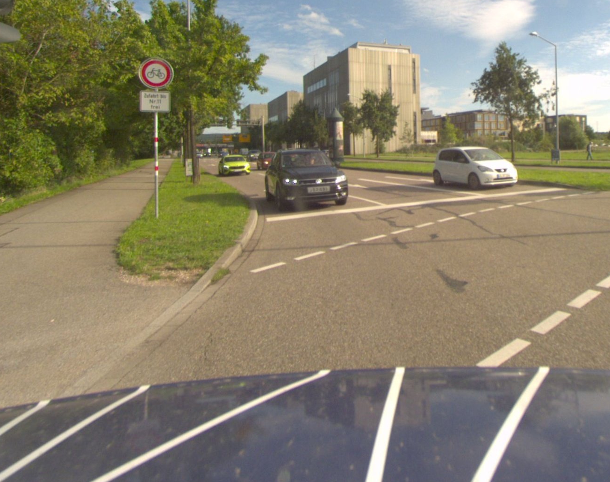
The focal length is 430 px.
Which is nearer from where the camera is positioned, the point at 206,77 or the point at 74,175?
the point at 206,77

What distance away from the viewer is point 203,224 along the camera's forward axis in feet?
33.5

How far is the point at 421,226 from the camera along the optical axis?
8854mm

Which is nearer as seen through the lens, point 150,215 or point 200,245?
point 200,245

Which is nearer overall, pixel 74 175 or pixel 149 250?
pixel 149 250

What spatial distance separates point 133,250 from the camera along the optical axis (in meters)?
8.15

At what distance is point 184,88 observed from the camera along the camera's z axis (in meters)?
16.8

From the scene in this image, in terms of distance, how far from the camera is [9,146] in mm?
14983

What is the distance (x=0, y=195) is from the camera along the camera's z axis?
1505cm

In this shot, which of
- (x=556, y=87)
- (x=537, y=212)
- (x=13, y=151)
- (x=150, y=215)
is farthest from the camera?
(x=556, y=87)

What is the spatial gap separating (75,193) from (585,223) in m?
18.4

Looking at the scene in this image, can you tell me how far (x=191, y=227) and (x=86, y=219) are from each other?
13.0ft

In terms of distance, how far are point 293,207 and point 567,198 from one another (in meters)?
7.67

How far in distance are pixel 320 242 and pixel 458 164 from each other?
834 centimetres

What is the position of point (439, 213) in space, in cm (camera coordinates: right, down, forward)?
(336, -63, 1020)

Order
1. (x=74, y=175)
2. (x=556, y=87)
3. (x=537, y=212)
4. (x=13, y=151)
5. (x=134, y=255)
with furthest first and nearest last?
(x=556, y=87), (x=74, y=175), (x=13, y=151), (x=537, y=212), (x=134, y=255)

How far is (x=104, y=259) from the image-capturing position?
772 centimetres

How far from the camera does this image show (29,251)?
338 inches

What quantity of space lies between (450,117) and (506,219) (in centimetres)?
3848

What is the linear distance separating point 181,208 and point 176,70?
28.0ft

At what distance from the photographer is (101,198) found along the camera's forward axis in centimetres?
1708

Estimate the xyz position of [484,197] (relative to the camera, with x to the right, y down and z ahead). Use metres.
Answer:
(5.50, -1.21, 12.21)

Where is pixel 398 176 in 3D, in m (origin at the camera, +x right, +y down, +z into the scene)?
(5.24, -3.45, 22.76)
